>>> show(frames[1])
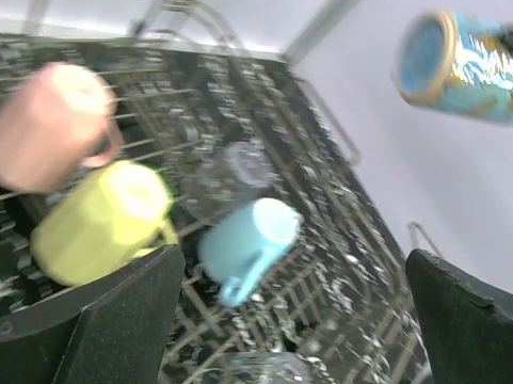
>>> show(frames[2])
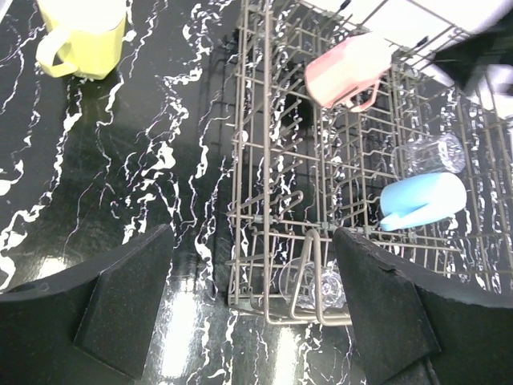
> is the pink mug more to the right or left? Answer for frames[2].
right
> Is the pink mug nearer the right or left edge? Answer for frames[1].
left
